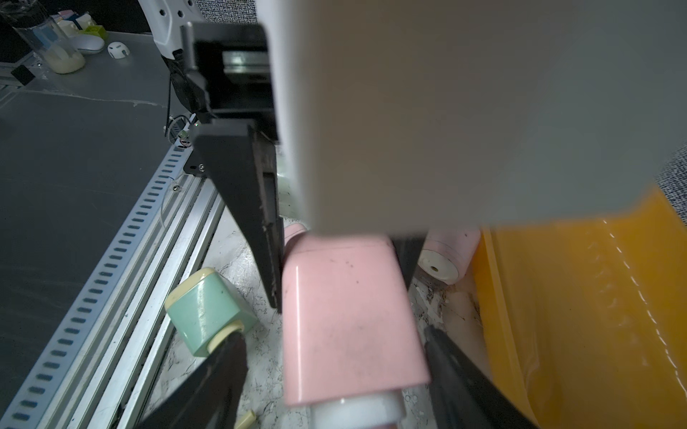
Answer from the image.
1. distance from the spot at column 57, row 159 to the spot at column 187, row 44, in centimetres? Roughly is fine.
Roughly 55 cm
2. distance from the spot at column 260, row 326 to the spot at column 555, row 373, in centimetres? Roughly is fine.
Roughly 35 cm
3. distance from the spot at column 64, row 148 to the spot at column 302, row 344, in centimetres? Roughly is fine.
Roughly 59 cm
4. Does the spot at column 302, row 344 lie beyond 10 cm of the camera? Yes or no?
No
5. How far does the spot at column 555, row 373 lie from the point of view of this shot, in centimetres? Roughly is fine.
Roughly 28 cm
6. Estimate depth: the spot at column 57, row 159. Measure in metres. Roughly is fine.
Roughly 0.41 m
